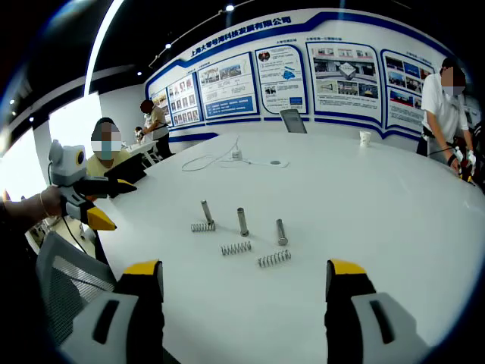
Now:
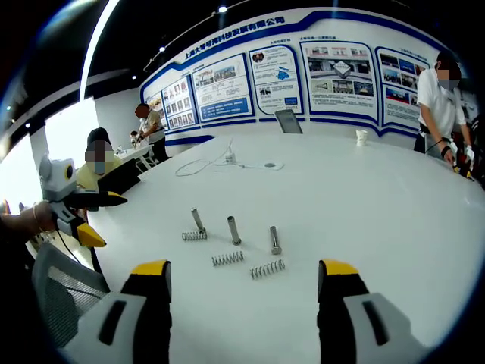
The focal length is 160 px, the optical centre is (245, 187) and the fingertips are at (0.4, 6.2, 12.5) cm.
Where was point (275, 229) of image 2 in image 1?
[281, 222]
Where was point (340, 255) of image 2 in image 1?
[344, 253]
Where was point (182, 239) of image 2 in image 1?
[190, 230]
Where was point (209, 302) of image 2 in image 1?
[217, 291]
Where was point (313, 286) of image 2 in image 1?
[320, 283]
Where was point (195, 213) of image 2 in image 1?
[205, 205]
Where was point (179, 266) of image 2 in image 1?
[187, 256]
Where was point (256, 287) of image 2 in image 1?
[262, 277]
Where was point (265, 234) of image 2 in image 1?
[272, 226]
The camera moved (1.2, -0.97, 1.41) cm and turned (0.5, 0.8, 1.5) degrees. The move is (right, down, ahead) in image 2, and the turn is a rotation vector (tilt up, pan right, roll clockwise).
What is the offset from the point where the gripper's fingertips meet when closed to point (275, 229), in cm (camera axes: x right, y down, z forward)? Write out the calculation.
Match in image 1: (281, 222)
Lens distortion: small
Without the rotation = (281, 222) rotated by (-0.5, -0.8, -1.5) degrees = (280, 222)
Parallax in y = 222 - 229 = -7 px, too small to triangulate
Estimated depth ≈ 28.3 cm
Right of the camera ≈ 5.6 cm
Down from the camera ≈ 7.7 cm
Offset = (right, down, depth) - fingertips = (5.6, 7.7, 28.3) - (0.4, 6.2, 12.5) = (5.2, 1.5, 15.8) cm
Between the fingers? no
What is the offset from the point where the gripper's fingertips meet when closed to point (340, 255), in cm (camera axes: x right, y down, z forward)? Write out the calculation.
Match in image 1: (344, 253)
Lens distortion: too large to triangulate
Estimated depth ≈ 21.0 cm
Right of the camera ≈ 15.6 cm
Down from the camera ≈ 11.2 cm
Offset = (right, down, depth) - fingertips = (15.6, 11.2, 21.0) - (0.4, 6.2, 12.5) = (15.2, 5.0, 8.5) cm
Between the fingers? no
